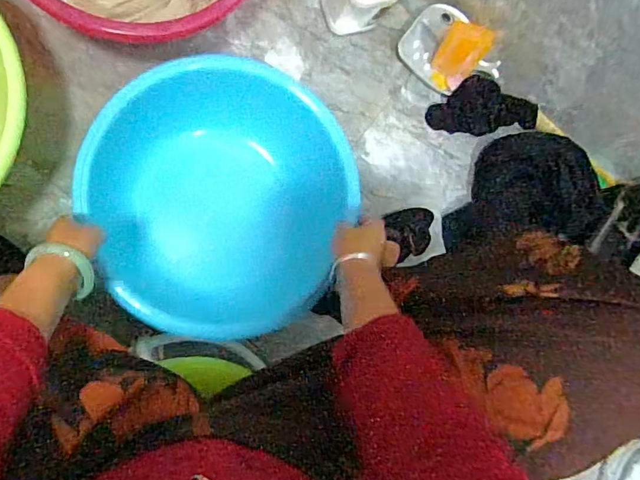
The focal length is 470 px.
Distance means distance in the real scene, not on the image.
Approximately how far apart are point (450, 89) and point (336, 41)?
0.21 meters

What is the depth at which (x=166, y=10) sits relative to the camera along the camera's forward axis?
0.61m

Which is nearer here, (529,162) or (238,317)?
(238,317)

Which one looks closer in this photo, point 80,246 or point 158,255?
point 80,246

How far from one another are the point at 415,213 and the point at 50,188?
549 millimetres

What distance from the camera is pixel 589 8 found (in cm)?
65.9

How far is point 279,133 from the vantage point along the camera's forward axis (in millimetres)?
661

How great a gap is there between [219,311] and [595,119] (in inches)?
25.74

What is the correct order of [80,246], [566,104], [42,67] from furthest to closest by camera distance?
[566,104], [42,67], [80,246]

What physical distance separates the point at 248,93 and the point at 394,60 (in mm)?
301

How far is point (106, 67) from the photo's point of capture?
69.0cm

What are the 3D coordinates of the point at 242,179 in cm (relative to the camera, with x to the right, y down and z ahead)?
(-11.6, -8.8, 68.0)

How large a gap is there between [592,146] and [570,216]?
0.390 feet

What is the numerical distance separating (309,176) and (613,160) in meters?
0.51

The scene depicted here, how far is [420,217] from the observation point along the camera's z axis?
748 millimetres

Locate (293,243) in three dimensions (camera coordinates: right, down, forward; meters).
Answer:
(-0.042, 0.005, 0.690)

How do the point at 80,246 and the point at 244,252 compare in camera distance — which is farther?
the point at 244,252

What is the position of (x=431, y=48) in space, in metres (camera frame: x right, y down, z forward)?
(0.178, -0.320, 0.826)

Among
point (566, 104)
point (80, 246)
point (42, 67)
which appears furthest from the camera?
point (566, 104)

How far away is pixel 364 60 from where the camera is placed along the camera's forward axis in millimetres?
809

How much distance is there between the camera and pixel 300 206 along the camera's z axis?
2.241 feet

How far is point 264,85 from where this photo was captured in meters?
0.64

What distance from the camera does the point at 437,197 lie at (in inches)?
33.62
